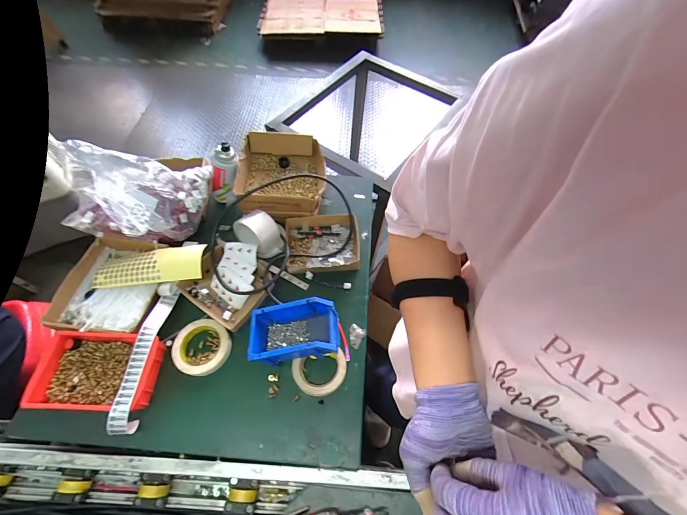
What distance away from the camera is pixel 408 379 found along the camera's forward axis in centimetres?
48.5

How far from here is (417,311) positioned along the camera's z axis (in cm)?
33.6

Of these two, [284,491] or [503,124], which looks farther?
[284,491]

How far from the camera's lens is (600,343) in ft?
0.615

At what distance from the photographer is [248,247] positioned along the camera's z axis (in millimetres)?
703

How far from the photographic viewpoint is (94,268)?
2.313ft

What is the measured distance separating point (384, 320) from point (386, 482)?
28.97 inches

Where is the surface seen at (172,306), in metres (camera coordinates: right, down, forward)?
(-0.372, 0.106, 0.655)

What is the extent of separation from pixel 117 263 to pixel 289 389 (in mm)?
488

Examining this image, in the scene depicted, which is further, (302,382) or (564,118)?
(302,382)

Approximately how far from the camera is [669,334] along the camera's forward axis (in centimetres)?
16.1

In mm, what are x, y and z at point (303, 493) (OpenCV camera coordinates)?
(-68, 400, 512)

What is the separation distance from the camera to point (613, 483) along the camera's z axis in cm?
22.3

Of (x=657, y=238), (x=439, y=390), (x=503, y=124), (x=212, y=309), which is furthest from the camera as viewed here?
(x=212, y=309)

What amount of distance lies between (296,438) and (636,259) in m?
0.574

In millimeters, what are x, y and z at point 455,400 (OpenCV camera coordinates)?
(109, 140, 295)

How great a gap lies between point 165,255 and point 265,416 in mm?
406

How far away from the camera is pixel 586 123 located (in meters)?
0.156

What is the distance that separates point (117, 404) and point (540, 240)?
672 millimetres

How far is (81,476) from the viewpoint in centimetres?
55.0

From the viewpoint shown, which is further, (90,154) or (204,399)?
(90,154)

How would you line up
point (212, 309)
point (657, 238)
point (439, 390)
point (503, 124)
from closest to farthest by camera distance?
point (657, 238)
point (503, 124)
point (439, 390)
point (212, 309)

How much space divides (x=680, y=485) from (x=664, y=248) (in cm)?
15.1
